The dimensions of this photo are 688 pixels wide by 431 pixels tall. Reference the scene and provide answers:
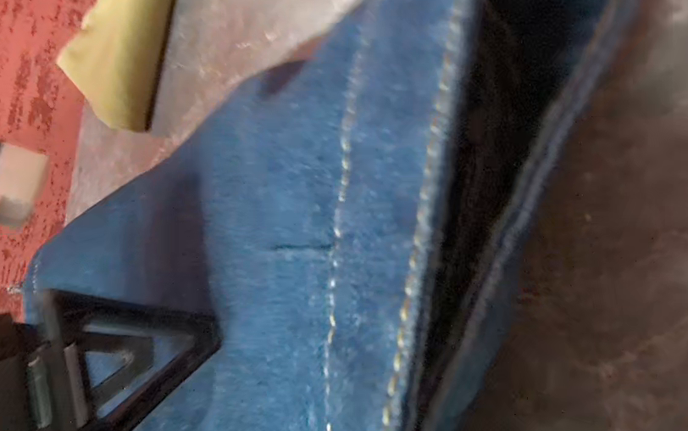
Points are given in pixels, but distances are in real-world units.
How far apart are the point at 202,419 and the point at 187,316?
0.041m

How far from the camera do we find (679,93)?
0.122 meters

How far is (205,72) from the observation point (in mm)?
347

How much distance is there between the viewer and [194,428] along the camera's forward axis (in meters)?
0.252

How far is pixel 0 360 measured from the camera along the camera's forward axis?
0.221 m

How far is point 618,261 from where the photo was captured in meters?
0.130

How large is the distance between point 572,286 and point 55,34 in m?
0.682

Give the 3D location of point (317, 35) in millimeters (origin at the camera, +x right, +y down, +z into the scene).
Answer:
(-11, -75, 248)

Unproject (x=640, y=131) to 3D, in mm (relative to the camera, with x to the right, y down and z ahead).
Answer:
(69, -18, 128)

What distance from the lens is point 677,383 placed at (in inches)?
4.62

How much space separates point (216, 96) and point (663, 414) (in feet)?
0.897

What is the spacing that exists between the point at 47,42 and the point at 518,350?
66.9 centimetres

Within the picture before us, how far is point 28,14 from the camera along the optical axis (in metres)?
0.641

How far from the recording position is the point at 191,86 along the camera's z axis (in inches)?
14.30

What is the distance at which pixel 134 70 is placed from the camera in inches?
15.87

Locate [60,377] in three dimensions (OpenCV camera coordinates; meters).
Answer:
(-0.105, 0.055, 0.219)
